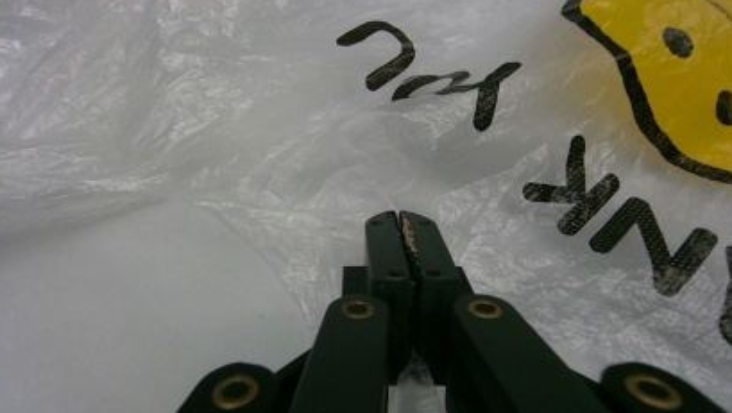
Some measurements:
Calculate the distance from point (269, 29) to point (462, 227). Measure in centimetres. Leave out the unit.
13.3
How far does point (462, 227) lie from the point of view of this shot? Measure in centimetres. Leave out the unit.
12.0
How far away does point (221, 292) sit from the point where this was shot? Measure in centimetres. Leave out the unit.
12.0
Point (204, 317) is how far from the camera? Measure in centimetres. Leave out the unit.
11.6
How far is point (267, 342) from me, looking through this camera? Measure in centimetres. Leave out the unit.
9.4
